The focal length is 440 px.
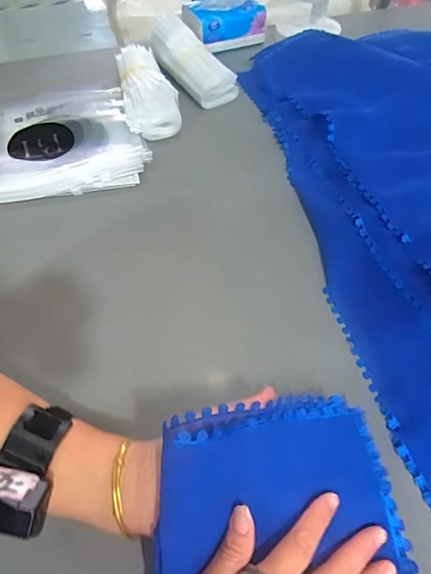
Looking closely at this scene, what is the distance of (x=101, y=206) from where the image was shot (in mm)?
566

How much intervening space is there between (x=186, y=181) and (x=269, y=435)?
0.378 metres

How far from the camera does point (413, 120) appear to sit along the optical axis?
1.933 feet

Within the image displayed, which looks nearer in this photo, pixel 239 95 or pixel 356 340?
pixel 356 340

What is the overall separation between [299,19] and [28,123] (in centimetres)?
57.2

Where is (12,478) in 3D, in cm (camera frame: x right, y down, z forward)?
(-12.9, 12.1, 27.7)

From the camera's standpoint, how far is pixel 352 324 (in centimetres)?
46.8

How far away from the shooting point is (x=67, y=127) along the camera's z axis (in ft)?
2.177

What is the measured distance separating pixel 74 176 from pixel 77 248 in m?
0.108

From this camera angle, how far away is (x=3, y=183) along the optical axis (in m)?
0.557

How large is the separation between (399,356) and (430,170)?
247 mm

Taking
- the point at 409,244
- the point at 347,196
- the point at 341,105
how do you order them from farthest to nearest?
1. the point at 341,105
2. the point at 347,196
3. the point at 409,244

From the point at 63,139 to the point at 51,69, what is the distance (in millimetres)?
220

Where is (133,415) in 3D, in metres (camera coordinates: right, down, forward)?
(-0.078, 0.121, 0.416)

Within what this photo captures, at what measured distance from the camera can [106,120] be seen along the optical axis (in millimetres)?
670

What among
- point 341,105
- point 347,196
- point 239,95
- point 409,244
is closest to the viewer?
point 409,244

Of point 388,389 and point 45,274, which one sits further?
point 45,274

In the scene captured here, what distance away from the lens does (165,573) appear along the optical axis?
29.3cm

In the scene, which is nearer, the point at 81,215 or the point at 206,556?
the point at 206,556

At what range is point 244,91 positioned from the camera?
720 mm

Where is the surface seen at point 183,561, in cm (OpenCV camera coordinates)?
(-2.2, 18.0, 29.6)

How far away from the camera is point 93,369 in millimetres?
448

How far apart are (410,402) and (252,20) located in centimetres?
71.4
